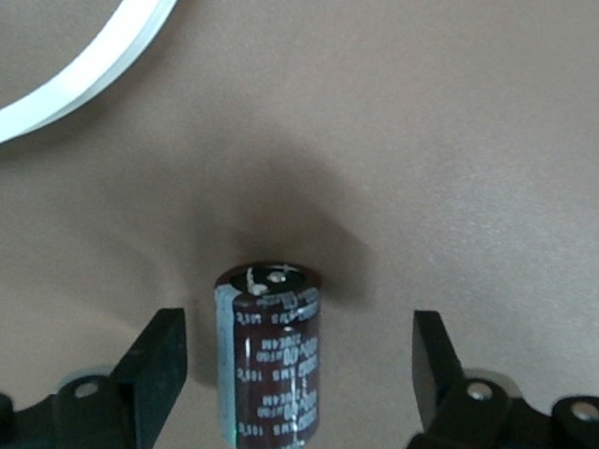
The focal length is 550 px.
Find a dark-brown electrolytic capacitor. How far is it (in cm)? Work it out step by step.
Location: (269, 359)
Edges: (217, 359), (319, 359)
Apparent span = 319 - 217 = 102 px
Physical span ≈ 2.9 cm
Depth = focal length × physical span / apparent span = 550 × 2.9 / 102 = 15.6 cm
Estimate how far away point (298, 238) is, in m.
0.17
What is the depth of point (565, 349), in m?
0.19
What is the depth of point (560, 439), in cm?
10.2
